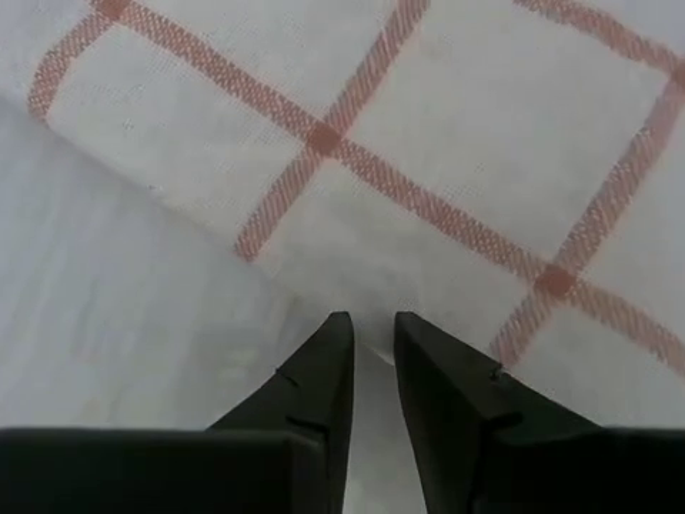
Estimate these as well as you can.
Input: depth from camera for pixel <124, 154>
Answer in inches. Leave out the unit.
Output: 4.6
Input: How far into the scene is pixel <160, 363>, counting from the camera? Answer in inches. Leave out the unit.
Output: 4.6
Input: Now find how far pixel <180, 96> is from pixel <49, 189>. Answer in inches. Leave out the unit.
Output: 1.7
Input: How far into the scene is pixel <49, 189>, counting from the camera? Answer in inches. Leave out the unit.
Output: 4.8
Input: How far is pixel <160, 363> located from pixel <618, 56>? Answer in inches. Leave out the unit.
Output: 5.4
